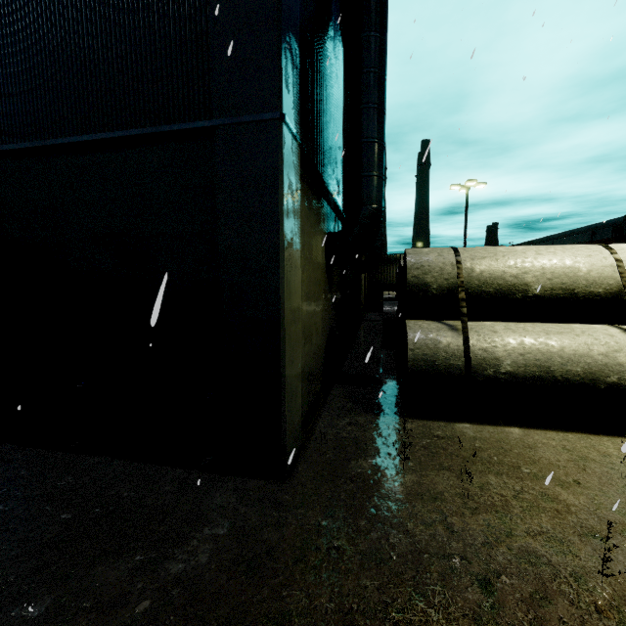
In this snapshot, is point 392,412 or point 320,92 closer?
point 392,412

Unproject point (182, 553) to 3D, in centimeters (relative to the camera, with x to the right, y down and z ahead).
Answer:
(-141, 260, 339)

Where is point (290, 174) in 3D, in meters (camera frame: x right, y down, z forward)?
(-0.33, -2.00, 4.52)

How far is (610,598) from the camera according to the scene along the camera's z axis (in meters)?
2.91

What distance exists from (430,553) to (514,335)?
4.70 m

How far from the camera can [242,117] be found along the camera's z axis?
4160mm

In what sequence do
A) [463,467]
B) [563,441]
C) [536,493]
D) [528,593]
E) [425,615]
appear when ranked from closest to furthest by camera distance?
[425,615], [528,593], [536,493], [463,467], [563,441]

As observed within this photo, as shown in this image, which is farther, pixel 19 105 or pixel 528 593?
pixel 19 105

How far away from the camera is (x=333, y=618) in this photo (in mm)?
2734

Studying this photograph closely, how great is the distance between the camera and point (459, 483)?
4535 mm

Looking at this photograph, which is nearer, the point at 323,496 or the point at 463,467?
the point at 323,496

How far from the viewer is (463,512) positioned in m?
3.98

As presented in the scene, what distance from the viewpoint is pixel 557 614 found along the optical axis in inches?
109

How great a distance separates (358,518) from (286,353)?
2273 mm

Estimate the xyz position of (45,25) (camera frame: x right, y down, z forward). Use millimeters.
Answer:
(-4227, -4536, 4945)

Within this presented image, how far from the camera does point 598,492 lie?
434 cm

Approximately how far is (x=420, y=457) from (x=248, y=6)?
22.9 ft

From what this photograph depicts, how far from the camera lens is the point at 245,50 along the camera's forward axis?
13.5 feet

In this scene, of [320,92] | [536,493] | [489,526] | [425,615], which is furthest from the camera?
[320,92]

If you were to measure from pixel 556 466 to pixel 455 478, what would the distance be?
5.79 feet

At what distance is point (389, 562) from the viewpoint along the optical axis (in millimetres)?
3271

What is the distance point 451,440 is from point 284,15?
7090mm

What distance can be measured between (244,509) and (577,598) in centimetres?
354
